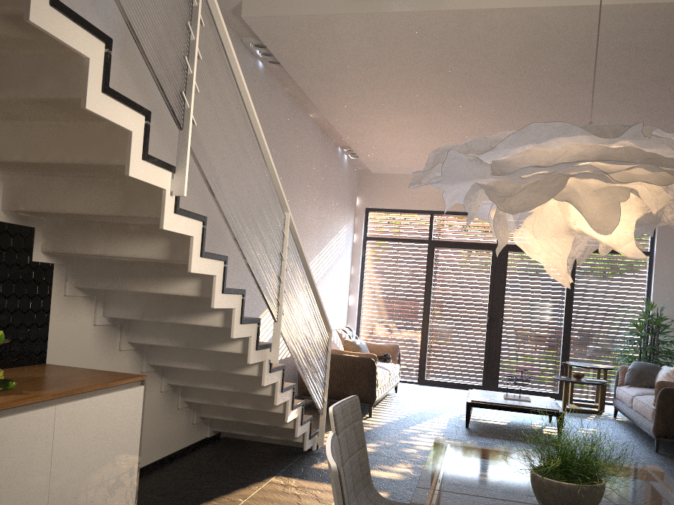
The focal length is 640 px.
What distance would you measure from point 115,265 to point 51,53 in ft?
4.72

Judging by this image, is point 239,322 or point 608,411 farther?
point 608,411

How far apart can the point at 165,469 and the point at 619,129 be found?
397 cm

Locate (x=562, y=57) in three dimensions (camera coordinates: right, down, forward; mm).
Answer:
(1811, -1567, 5241)

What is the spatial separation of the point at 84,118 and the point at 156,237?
75 centimetres

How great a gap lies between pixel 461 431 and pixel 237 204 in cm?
451

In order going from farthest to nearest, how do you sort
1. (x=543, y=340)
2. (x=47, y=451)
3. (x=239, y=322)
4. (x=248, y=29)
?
(x=543, y=340), (x=248, y=29), (x=239, y=322), (x=47, y=451)

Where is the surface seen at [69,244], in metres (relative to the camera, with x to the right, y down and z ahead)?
(-1.36, -0.04, 3.21)

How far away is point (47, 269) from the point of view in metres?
3.30

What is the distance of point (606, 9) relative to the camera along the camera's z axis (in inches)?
173

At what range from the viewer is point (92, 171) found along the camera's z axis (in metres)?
2.72

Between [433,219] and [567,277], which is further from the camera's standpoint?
[433,219]

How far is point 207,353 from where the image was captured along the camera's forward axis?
13.9 feet

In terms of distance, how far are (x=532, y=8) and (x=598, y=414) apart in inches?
248

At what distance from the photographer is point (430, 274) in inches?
418

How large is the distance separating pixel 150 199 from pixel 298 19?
265 centimetres

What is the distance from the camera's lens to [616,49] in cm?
503

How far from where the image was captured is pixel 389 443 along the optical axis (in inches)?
235

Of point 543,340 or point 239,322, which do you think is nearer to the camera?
point 239,322

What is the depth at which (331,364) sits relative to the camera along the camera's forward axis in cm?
732

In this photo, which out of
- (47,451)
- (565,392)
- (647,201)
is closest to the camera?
(647,201)

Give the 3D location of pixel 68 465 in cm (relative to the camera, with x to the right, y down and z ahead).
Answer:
(-112, 89, 259)

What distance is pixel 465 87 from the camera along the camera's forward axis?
6.13 metres
